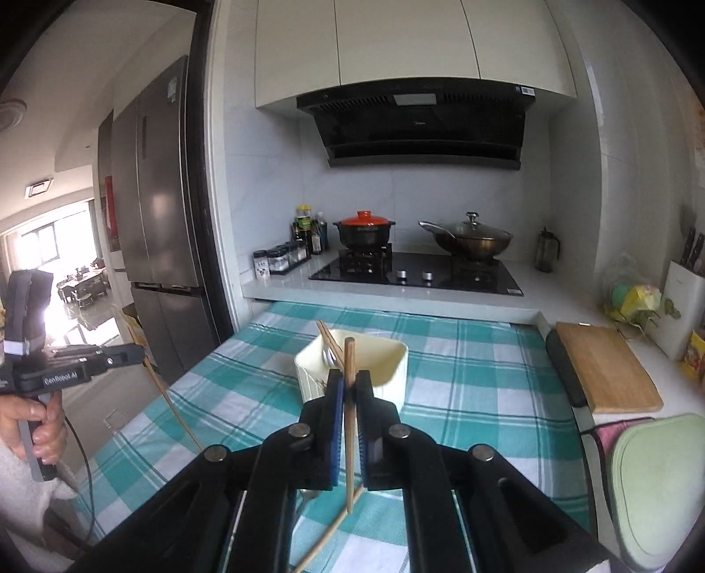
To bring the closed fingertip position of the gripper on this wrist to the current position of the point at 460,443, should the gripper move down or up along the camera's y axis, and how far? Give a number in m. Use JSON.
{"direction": "down", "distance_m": 0.193}

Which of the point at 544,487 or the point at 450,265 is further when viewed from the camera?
the point at 450,265

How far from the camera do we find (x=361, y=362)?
19.48 inches

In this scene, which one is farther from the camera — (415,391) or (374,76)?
(374,76)

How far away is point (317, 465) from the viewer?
0.225ft

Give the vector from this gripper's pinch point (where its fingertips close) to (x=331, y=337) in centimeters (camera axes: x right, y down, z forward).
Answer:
(-3.0, 2.4, 36.4)

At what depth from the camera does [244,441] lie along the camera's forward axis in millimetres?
411

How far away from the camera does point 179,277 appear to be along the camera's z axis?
3.436 ft

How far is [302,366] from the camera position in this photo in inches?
17.13

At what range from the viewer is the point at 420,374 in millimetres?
557

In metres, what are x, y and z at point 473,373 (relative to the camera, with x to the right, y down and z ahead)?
(0.277, 0.151, 0.539)

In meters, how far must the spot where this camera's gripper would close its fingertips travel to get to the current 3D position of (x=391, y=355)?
0.343

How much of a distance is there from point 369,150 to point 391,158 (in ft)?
0.344

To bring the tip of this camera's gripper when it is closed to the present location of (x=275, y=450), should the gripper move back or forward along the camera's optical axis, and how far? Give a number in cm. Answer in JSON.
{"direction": "back", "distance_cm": 6.1}

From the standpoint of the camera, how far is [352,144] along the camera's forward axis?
1.056 metres

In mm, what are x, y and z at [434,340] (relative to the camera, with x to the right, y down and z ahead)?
(225, 91, 675)

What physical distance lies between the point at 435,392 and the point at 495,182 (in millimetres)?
1032

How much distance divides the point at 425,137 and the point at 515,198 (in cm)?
50.2

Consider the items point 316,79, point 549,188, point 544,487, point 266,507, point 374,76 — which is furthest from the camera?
point 549,188

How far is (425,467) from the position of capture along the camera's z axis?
61mm

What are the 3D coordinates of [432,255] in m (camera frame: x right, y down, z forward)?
(0.392, -0.225, 1.193)

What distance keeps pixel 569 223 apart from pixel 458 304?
0.648 m

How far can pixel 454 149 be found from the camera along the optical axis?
0.952 meters

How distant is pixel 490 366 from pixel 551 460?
280 mm

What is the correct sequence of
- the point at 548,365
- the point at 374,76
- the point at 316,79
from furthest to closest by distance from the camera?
1. the point at 316,79
2. the point at 374,76
3. the point at 548,365

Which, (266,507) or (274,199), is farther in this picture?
(274,199)

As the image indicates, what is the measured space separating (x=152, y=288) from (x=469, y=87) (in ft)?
5.577
